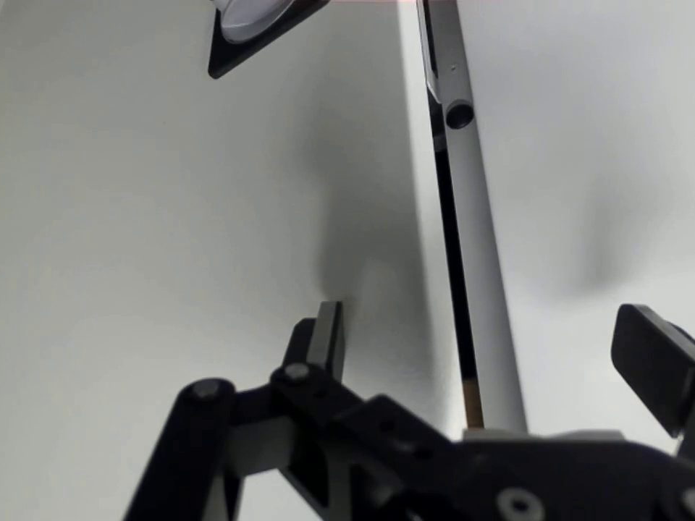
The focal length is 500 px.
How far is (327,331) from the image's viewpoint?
14.2 cm

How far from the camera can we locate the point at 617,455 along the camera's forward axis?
0.265 ft

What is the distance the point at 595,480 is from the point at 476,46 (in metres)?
0.234

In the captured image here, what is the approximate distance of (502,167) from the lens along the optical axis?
0.227 meters

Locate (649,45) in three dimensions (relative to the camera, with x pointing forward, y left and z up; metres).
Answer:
(0.209, -0.132, 0.095)

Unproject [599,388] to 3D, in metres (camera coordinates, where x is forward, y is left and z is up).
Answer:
(0.185, -0.097, -0.049)

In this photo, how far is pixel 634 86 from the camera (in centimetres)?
20.7

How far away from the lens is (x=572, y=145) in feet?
0.704

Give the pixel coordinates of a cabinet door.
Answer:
[140,216]

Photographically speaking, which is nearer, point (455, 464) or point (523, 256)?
point (455, 464)

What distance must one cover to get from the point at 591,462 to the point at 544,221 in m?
0.149

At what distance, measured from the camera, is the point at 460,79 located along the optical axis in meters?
0.262

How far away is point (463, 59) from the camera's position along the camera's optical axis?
0.261 m

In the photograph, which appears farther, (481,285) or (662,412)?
(481,285)

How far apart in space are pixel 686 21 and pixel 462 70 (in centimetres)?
10.1

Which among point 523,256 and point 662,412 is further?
point 523,256

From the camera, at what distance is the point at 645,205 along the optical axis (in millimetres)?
192
